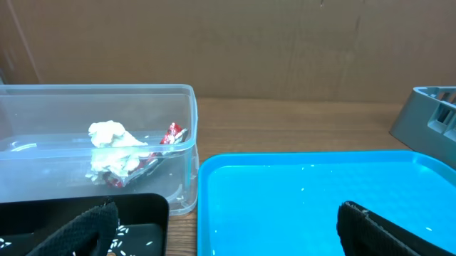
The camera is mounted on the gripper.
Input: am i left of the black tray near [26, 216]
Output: Nope.
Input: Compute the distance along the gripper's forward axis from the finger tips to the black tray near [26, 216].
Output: 0.108 meters.
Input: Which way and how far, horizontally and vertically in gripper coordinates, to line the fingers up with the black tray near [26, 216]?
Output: Left 0.218 meters; down 0.121 meters.
